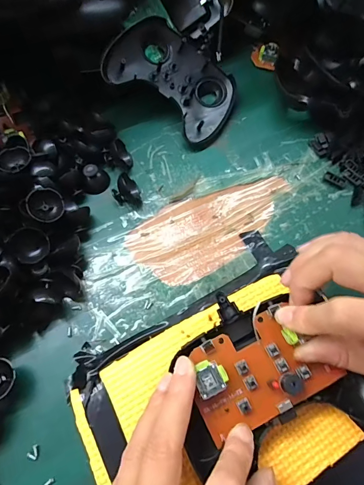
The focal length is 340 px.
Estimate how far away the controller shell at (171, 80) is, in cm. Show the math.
Edges: (117, 37), (226, 122)
True span ≈ 13.7 cm
Apparent span = √((226 - 117)² + (122 - 37)²) = 138 px
Distance from the camera = focal length · true span / apparent span = 340 · 13.7 / 138 = 33.8 cm
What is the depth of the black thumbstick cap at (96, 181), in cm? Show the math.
Edges: (93, 164), (93, 195)
True span ≈ 2.8 cm
Apparent span = 195 - 164 = 31 px
Distance from the camera = focal length · true span / apparent span = 340 · 2.8 / 31 = 30.7 cm
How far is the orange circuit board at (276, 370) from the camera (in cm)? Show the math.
Edges: (212, 439), (342, 369)
True span ≈ 9.0 cm
Apparent span = √((342 - 212)² + (439 - 369)²) = 148 px
Distance from the camera = focal length · true span / apparent span = 340 · 9.0 / 148 = 20.7 cm
